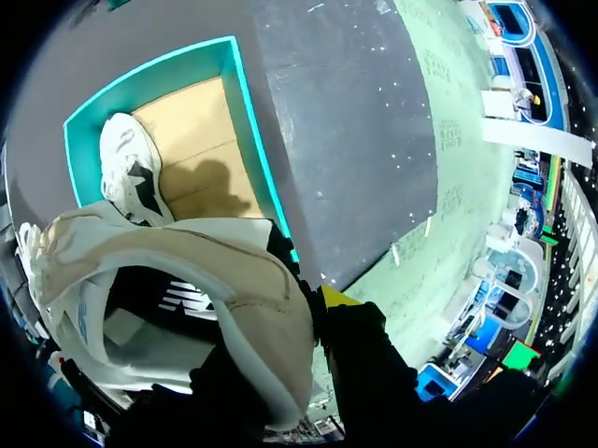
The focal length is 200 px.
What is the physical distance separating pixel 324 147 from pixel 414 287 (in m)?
2.309

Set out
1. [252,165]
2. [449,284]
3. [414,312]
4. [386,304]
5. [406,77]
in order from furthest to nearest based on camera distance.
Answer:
[449,284] → [414,312] → [386,304] → [406,77] → [252,165]

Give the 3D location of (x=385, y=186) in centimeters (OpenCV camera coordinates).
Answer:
(71.6, -25.3, 161.9)

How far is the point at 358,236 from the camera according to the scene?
1.637m

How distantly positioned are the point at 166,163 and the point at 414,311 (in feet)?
11.617

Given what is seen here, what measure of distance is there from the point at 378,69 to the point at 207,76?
1.643 metres

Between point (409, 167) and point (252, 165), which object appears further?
point (409, 167)

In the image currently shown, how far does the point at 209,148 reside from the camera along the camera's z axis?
0.329m

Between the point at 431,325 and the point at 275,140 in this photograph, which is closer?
the point at 275,140

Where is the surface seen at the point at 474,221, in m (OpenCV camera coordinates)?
(3.593, 0.139, 3.020)

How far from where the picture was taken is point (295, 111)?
115.2 cm

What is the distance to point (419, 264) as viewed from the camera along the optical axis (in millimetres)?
2210

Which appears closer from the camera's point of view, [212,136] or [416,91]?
[212,136]

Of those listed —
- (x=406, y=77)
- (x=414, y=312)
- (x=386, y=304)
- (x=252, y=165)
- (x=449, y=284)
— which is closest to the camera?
(x=252, y=165)

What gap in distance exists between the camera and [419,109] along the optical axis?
1571 mm

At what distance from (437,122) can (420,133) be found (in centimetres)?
48.4

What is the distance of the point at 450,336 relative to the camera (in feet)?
12.449

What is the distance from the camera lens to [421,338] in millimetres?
3387

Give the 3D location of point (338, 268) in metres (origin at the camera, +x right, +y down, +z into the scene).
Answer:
(0.303, 0.459, 1.647)

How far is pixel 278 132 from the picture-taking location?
15.00 inches

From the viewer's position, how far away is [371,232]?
169.3 cm

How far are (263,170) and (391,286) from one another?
7.433 feet

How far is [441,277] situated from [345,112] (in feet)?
10.495
